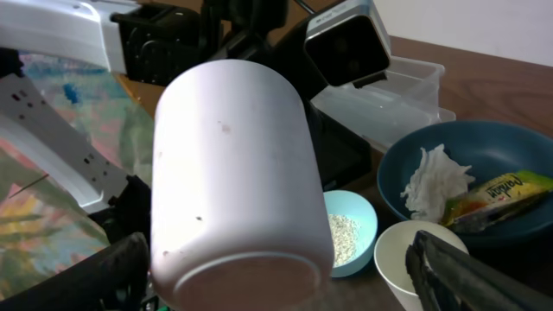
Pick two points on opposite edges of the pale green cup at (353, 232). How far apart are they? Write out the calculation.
Physical size: about 10.1 cm
Edges: (349, 192), (357, 272)
Size in pixels = sqrt((357 - 349)^2 + (272 - 192)^2) = 80 px
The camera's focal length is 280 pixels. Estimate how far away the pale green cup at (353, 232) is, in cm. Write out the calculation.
Depth = focal length * physical size / size in pixels = 280 * 10.1 / 80 = 35.4 cm
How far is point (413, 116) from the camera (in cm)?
51.1
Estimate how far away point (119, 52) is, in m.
0.246
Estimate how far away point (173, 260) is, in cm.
8.0
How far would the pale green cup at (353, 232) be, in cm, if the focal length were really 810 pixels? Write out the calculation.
Depth = focal length * physical size / size in pixels = 810 * 10.1 / 80 = 102.3 cm
